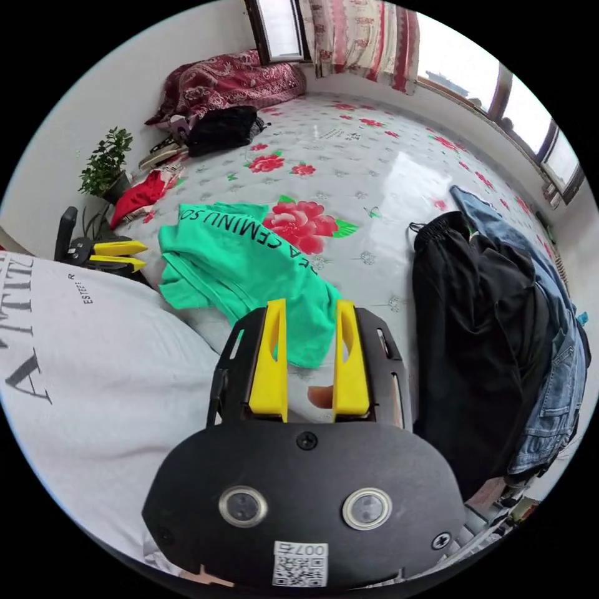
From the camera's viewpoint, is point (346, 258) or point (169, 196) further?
point (169, 196)

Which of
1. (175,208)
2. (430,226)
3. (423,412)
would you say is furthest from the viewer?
(175,208)

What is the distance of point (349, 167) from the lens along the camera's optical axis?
1.763 feet

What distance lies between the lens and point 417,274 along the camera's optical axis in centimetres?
36.4

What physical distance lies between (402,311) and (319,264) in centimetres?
22.9

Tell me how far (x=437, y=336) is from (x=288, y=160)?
78.5cm

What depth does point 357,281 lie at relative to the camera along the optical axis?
1.321 feet

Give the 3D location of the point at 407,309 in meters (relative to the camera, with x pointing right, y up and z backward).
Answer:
(0.257, -0.008, -0.377)

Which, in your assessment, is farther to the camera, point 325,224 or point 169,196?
point 169,196

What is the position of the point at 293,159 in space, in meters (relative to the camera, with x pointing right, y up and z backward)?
(-0.026, 0.599, -0.572)

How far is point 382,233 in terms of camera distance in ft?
1.44

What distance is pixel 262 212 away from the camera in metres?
0.48

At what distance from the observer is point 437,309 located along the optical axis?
0.32 meters

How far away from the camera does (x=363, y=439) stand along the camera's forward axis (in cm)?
4.4

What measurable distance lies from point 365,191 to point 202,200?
0.59 meters

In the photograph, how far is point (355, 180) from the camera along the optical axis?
510 millimetres

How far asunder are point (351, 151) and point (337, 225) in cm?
49.0

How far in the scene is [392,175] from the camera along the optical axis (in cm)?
52.3

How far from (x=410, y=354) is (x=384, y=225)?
359 mm

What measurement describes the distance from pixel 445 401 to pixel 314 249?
0.48 metres

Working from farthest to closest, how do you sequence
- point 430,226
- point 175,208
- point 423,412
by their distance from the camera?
point 175,208, point 430,226, point 423,412

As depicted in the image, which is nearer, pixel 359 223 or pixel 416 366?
pixel 416 366

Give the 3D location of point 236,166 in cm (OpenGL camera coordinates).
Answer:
(-27.3, 60.4, -59.0)
